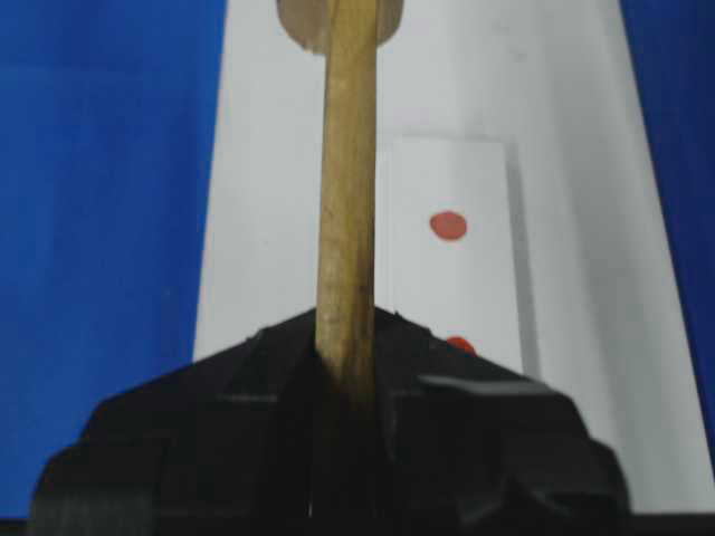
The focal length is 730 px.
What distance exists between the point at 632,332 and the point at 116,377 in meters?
0.241

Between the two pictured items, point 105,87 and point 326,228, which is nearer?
point 326,228

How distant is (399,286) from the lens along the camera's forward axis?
332 mm

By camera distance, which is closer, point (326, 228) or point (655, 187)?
point (326, 228)

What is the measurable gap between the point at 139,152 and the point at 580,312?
0.236 metres

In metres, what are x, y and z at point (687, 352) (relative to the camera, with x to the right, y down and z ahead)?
(0.158, 0.035, 0.343)

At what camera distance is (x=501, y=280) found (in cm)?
33.5

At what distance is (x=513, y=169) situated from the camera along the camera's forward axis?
1.248ft

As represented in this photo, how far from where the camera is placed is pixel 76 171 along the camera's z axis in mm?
369

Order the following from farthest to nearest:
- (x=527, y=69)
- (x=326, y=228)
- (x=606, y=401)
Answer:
(x=527, y=69) → (x=606, y=401) → (x=326, y=228)

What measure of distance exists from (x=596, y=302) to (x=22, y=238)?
0.915ft

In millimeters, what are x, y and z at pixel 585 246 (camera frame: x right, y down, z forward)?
(117, -16, 364)

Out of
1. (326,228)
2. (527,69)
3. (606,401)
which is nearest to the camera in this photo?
(326,228)

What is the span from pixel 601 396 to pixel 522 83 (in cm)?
18.1

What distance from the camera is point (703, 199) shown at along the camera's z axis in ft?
1.252

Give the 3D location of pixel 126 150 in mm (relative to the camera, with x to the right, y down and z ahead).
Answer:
(-117, -67, 376)

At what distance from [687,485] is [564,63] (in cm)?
23.6

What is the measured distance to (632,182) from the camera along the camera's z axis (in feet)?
1.254

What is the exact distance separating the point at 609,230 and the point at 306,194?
0.508 ft

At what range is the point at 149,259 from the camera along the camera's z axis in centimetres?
35.0

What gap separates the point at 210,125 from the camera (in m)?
0.385

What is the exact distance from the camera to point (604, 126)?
0.397 metres

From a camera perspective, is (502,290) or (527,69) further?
(527,69)
